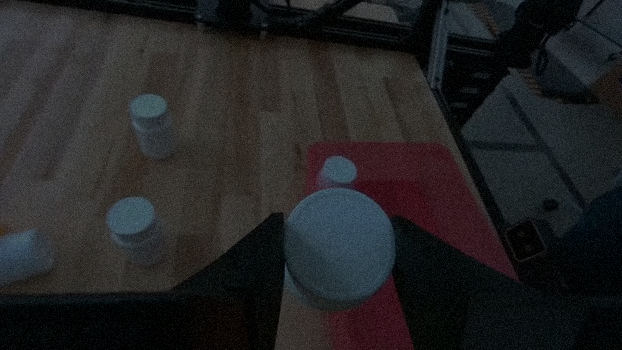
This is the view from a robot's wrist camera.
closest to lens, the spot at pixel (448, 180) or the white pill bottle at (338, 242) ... the white pill bottle at (338, 242)
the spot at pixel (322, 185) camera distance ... 33.7 cm
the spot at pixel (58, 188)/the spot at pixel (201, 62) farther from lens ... the spot at pixel (201, 62)
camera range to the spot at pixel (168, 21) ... 53.6 cm
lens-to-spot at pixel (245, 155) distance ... 41.0 cm
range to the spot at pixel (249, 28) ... 55.0 cm
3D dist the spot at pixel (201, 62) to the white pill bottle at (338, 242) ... 48.3 cm
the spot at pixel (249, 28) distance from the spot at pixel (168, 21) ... 13.7 cm
